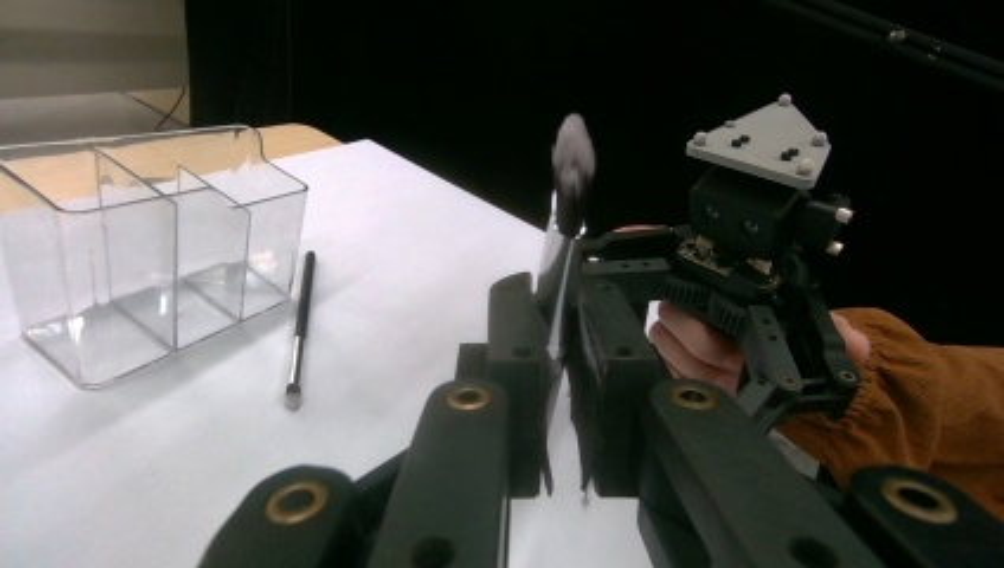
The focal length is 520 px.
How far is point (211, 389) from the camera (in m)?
0.273
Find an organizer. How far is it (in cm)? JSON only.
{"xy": [152, 218], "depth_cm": 22.7}
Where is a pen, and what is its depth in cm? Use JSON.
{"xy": [294, 396], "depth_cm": 28.1}
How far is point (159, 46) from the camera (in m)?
1.398
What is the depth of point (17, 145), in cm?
21.8
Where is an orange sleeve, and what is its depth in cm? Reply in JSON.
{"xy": [922, 422], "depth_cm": 29.6}
